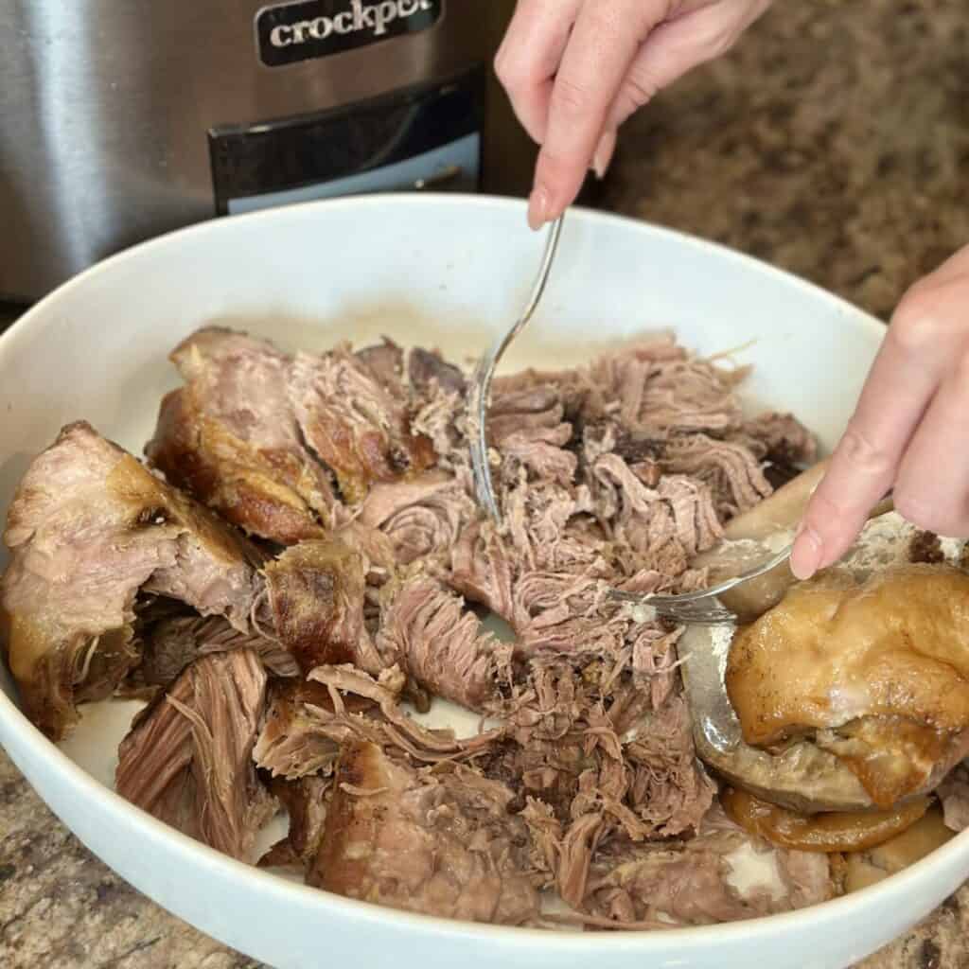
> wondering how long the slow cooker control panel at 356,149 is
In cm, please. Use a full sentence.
The real-world length of the slow cooker control panel at 356,149 comes to approximately 10.4 cm.
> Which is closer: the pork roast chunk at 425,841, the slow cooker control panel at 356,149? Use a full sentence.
Checking the pork roast chunk at 425,841 against the slow cooker control panel at 356,149, the one with less depth is the pork roast chunk.
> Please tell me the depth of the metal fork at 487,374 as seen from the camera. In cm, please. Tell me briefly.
The metal fork at 487,374 sits 65.3 cm from the camera.
